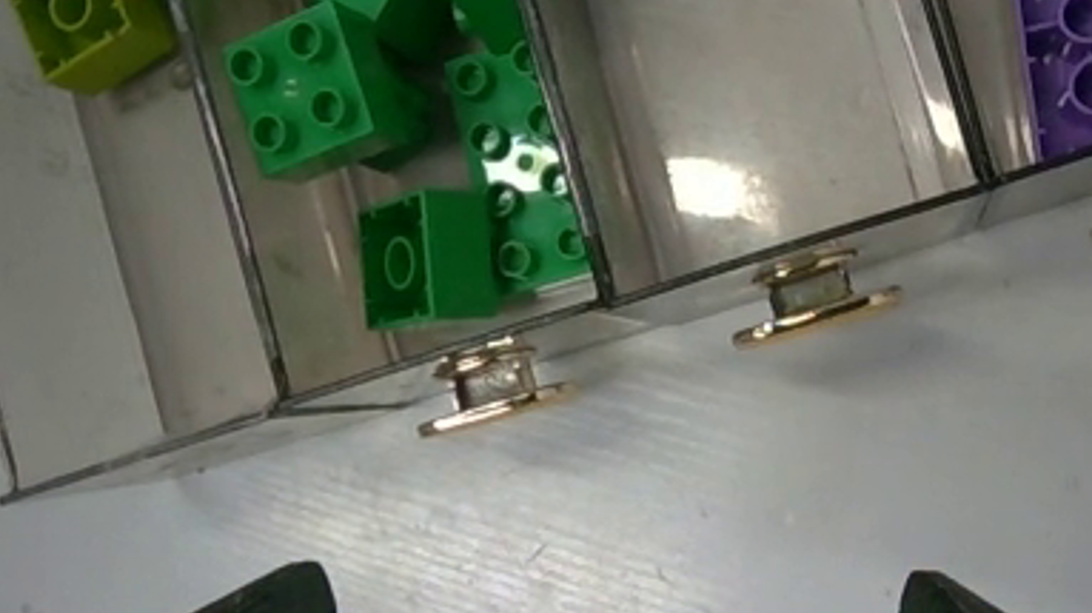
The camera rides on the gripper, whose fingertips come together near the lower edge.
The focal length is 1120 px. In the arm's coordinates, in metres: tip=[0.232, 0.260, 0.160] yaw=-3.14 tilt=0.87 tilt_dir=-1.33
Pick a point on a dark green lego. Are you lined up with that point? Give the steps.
Dark green lego: at (320, 92)
Where the gripper would land, going straight down: (785, 510)
Gap right in the image: about -0.098 m
Gap up in the image: about 0.098 m
Image right, in the arm's axes = (cos(yaw), sin(yaw)) = (cos(-3.14), sin(-3.14)) = (-1.000, -0.002)
Image up, in the arm's axes = (-sin(yaw), cos(yaw)) = (0.002, -1.000)
Move = gap right * image right + gap up * image up = -0.098 * (-1.000, -0.002) + 0.098 * (0.002, -1.000) = (0.098, -0.098) m
New position = tip + move = (0.232, 0.260) + (0.098, -0.098) = (0.330, 0.162) m
Distance to move = sqrt(0.098^2 + (-0.098)^2) = 0.139 m
Lined up (within 0.02 m)? 0.139 >= 0.02, so no
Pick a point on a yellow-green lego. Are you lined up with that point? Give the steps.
Yellow-green lego: at (98, 29)
Where the gripper would land, going straight down: (785, 510)
Gap right in the image: about -0.185 m
Gap up in the image: about 0.129 m
Image right, in the arm's axes = (cos(yaw), sin(yaw)) = (cos(-3.14), sin(-3.14)) = (-1.000, -0.002)
Image up, in the arm's axes = (-sin(yaw), cos(yaw)) = (0.002, -1.000)
Move = gap right * image right + gap up * image up = -0.185 * (-1.000, -0.002) + 0.129 * (0.002, -1.000) = (0.185, -0.129) m
New position = tip + move = (0.232, 0.260) + (0.185, -0.129) = (0.417, 0.131) m
Distance to move = sqrt(0.185^2 + (-0.129)^2) = 0.226 m
Lined up (within 0.02 m)? 0.226 >= 0.02, so no
